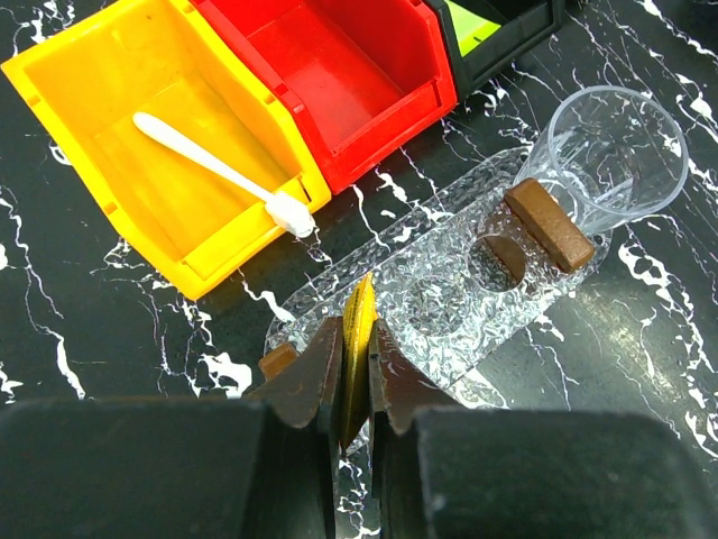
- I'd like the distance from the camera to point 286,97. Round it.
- Point 286,97 sits about 11 inches away.
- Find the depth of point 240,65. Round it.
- Approximately 11 inches.
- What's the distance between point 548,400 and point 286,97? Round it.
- About 11 inches, straight-line.
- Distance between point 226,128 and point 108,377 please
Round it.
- Estimated: 8 inches.
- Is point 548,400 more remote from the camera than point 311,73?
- No
